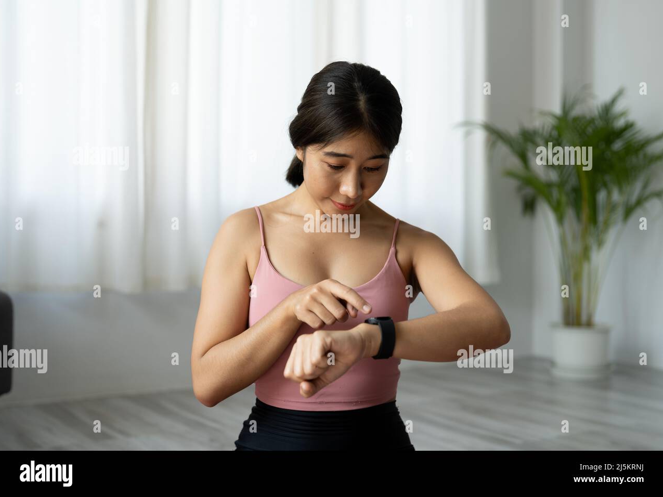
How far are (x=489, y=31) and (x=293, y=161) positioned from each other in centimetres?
389

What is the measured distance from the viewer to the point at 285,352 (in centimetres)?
118

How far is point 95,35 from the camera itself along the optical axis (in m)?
3.49

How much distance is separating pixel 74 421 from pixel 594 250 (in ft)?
11.2

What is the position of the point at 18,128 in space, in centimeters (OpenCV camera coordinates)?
(-143, -55, 336)

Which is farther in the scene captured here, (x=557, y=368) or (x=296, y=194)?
(x=557, y=368)

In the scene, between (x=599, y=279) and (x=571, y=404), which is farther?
(x=599, y=279)

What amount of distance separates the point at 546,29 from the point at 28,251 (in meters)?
3.66

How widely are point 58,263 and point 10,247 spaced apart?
0.74ft

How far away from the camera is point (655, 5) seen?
4.56 meters

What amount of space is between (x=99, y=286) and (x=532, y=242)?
3048mm

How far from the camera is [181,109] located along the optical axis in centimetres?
371

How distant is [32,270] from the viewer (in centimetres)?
341

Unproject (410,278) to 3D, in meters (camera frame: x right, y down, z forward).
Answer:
(0.14, 0.06, 1.33)

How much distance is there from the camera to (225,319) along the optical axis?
1.20m

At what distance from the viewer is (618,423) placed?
3304 mm

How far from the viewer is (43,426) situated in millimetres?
3127

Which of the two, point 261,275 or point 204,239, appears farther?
point 204,239

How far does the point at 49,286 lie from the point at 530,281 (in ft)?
10.7

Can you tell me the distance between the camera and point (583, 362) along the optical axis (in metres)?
4.27

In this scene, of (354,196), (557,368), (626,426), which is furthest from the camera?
(557,368)

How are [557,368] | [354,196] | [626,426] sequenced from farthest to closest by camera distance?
1. [557,368]
2. [626,426]
3. [354,196]

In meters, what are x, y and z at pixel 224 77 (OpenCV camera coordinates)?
(-0.56, -0.91, 3.88)
